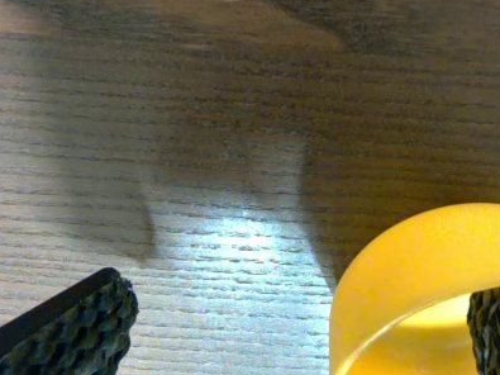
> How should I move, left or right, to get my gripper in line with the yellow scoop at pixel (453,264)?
The yellow scoop at pixel (453,264)? right.
